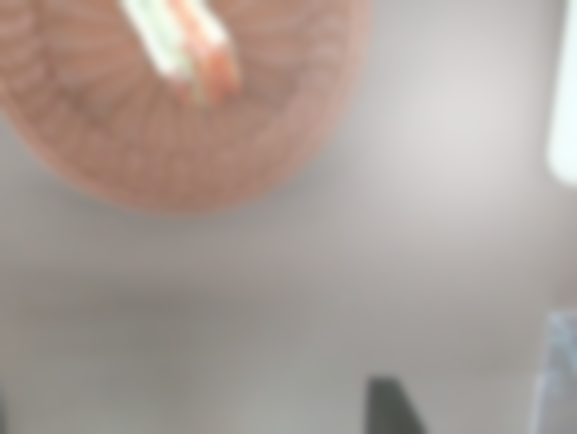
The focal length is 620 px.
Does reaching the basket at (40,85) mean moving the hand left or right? Left.
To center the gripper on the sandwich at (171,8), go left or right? Left.
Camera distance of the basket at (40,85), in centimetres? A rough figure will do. ~50 cm.
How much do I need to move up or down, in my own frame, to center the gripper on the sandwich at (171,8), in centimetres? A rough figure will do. Up by 13 cm.
